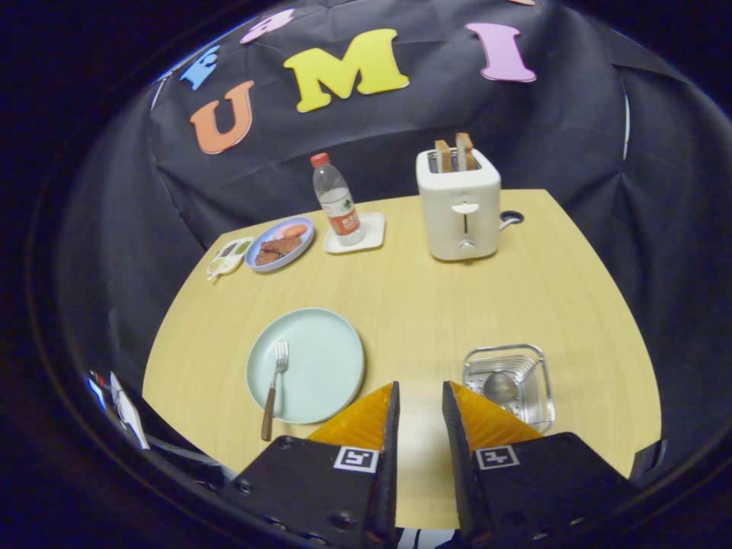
From the lens, pixel (342,398) is about 28 cm away.
The z-distance from the camera to pixel (488,326) is 30 cm.
The camera's distance to pixel (566,436) comes out to 5 cm.
The camera sees pixel (593,206) at a depth of 54 cm.
Measured point to point, pixel (566,436) and pixel (343,271) are 46 cm apart.
Looking through the camera, pixel (343,271) is about 48 cm away.
In this image, the depth of pixel (602,280) is roughly 27 cm.
From the lens, pixel (544,303) is about 29 cm away.
